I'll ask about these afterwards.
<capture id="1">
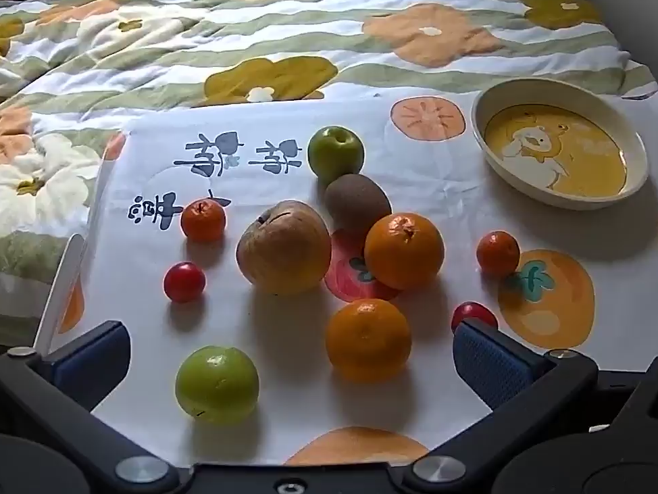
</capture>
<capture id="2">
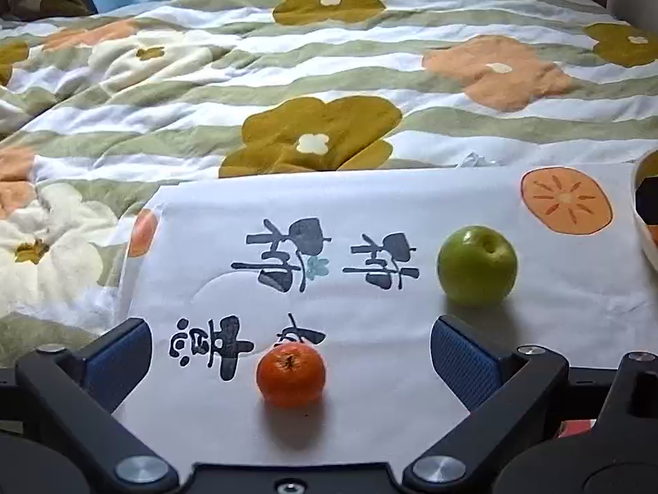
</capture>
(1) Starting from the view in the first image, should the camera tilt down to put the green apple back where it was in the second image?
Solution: yes
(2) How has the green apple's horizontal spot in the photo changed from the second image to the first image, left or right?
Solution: left
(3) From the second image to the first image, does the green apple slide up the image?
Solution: no
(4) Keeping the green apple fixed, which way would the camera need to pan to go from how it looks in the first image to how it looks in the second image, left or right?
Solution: left
